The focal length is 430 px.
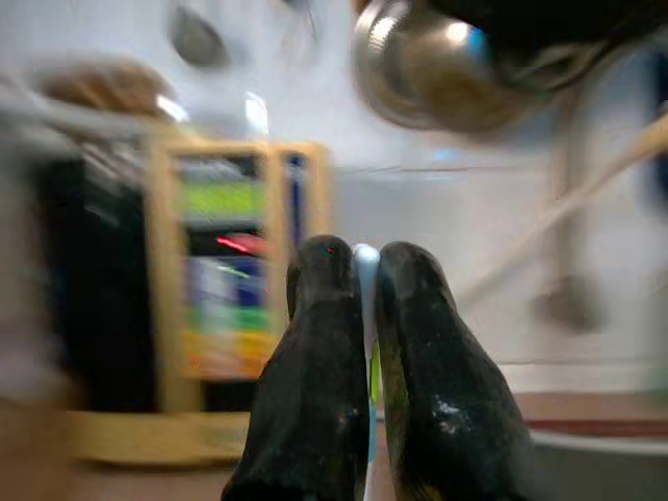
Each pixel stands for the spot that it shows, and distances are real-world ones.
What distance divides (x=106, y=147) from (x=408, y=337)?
0.35m

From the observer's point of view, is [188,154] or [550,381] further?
[550,381]

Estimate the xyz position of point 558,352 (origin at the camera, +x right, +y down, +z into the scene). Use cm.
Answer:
(26.5, 12.4, 50.2)

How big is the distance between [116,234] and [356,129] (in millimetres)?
287

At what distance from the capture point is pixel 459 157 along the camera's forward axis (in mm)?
495

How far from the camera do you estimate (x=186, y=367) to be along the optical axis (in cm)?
34.6

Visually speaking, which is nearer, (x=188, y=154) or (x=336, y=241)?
(x=336, y=241)

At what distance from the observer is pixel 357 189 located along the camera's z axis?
499 mm

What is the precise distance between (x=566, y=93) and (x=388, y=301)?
1.630 feet

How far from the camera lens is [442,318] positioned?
68 millimetres

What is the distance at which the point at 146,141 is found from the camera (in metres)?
0.34

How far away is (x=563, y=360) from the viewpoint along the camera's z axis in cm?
50.3

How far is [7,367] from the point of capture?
0.927 ft

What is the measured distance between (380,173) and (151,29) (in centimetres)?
31.9

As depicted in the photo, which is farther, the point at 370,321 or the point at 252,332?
the point at 252,332

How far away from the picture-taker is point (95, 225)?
13.40 inches

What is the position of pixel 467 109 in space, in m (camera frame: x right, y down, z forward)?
(0.147, -0.160, 0.479)

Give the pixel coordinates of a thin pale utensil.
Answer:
(364, 314)
